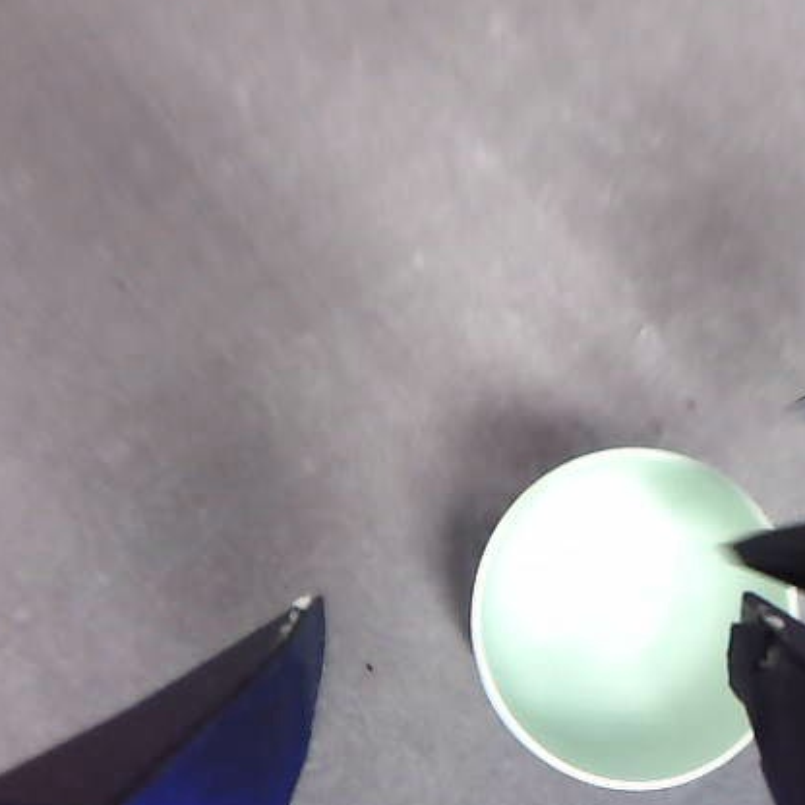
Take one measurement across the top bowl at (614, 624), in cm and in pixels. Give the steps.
Actual span: about 15.5 cm
Edge pixels: (567, 775), (688, 457)
Span in the image = sqrt((688 - 567)^2 + (775 - 457)^2) = 340 px
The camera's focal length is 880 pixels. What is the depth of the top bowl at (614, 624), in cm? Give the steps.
Depth = focal length * actual span / span in the image = 880 * 15.5 / 340 = 40.1 cm
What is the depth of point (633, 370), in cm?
48.6
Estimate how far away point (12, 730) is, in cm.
41.1
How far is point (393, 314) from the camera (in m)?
0.484
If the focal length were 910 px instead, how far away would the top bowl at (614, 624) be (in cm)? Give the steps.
Depth = focal length * actual span / span in the image = 910 * 15.5 / 340 = 41.5 cm
